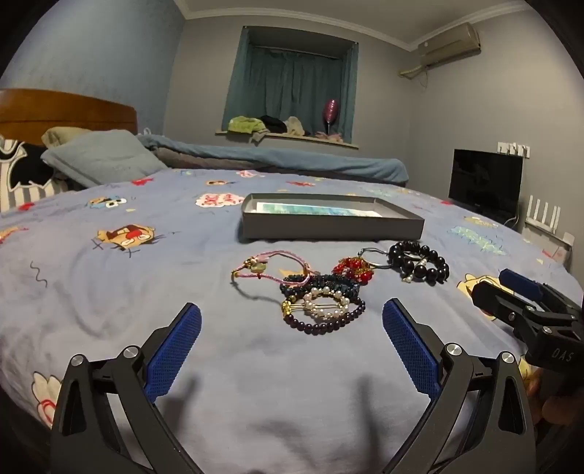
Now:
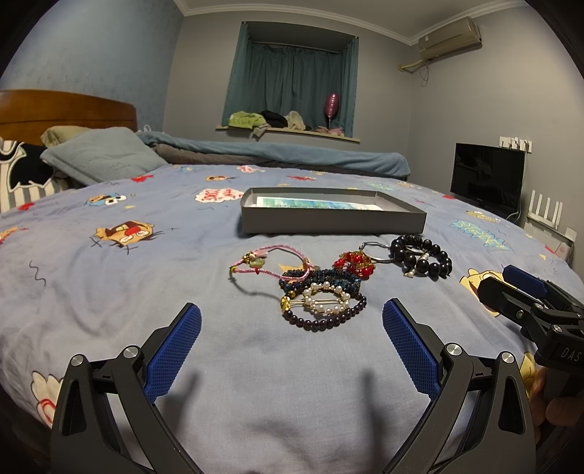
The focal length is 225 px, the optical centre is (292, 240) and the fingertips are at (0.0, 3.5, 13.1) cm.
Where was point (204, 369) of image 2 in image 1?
[209, 371]
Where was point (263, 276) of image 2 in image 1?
[265, 281]
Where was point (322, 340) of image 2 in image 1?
[323, 343]
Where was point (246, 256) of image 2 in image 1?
[247, 261]
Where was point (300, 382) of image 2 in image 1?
[303, 384]
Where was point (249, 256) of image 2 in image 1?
[250, 261]
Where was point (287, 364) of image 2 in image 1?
[289, 367]
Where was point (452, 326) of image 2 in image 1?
[449, 331]
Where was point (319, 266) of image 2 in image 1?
[319, 271]
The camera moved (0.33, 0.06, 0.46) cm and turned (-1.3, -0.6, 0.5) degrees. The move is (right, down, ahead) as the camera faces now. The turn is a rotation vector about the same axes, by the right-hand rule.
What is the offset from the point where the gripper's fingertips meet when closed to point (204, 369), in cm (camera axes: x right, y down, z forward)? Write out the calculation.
In image 1: (209, 371)
Lens distortion: noticeable, but triangulation still works here
Corrected for the turn = (209, 371) rotated by (1.3, 0.6, -0.5) degrees = (214, 364)
Shift in x = 214 - 204 = 10 px
Pixels from centre = 214 - 292 = -78 px
Depth = (focal length × move right - pixels from centre × move ahead) / shift = (225 × 0.33 - (-78) × 0.46) / 10 = (74.25 - (-35.88)) / 10 = 110.13 / 10 = 11.0 cm
Right of the camera ≈ -5.2 cm
Down from the camera ≈ 7.6 cm
Offset = (right, down, depth) - fingertips = (-5.2, 7.6, 11.0) - (0.0, 3.5, 13.1) = (-5.2, 4.1, -2.1) cm
If I closed now, would that point be between the fingertips? no
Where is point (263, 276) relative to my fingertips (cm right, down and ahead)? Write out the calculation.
In image 1: (265, 281)
Lens distortion: small
Corrected for the turn = (265, 281) rotated by (1.3, 0.6, -0.5) degrees = (268, 276)
Shift in x = 268 - 263 = 5 px, too small to triangulate
Depth ≈ 20.3 cm
Right of the camera = (x - centre x) × depth / focal length = (263 - 292) × 20.3 / 225 = -2.6 cm
Down from the camera = (y - centre y) × depth / focal length = (276 - 240) × 20.3 / 225 = 3.2 cm
Offset = (right, down, depth) - fingertips = (-2.6, 3.2, 20.3) - (0.0, 3.5, 13.1) = (-2.6, -0.3, 7.2) cm
If I closed now, would that point be between the fingertips? no
